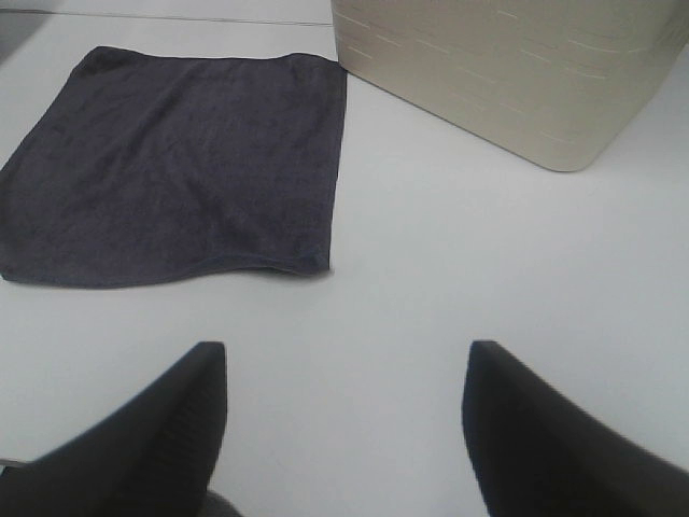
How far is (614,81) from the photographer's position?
1.410ft

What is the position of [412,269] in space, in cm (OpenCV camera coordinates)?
(5.7, 2.5, 44.8)

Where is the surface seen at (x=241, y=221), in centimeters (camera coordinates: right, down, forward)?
(-9.1, -1.6, 47.7)

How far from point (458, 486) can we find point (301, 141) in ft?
1.159

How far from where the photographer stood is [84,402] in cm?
38.3

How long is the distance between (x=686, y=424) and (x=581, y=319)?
0.094m

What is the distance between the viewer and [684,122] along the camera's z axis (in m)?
0.559

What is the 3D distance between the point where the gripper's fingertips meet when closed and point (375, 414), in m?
0.266

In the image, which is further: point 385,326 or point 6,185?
point 6,185

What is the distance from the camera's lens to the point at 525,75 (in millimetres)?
462

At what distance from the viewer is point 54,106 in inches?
23.89

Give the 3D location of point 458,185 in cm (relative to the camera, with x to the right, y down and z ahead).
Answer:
(10.8, -5.1, 51.1)

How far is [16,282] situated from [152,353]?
0.146 m

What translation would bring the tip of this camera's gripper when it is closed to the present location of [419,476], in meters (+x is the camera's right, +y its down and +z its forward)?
(0.047, 0.118, 0.223)

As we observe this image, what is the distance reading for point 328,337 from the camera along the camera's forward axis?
0.409 metres

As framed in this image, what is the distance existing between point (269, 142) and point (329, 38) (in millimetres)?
213

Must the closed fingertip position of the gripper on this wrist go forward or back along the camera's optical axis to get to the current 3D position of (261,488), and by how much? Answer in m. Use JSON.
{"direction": "forward", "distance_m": 0.222}

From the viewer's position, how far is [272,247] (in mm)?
456

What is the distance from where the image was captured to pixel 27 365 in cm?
40.3

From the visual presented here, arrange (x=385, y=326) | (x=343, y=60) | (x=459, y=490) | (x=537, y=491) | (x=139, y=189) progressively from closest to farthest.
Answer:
(x=537, y=491)
(x=459, y=490)
(x=385, y=326)
(x=139, y=189)
(x=343, y=60)

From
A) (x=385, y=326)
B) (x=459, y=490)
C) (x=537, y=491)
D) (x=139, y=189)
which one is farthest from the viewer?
(x=139, y=189)

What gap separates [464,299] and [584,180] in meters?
0.185

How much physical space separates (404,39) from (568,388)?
0.354 metres

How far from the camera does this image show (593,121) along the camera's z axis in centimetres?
46.3

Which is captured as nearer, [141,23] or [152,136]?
[152,136]

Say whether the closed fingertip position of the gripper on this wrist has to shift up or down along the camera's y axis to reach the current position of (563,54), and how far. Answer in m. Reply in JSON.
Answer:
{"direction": "up", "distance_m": 0.176}

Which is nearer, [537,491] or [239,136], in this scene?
[537,491]
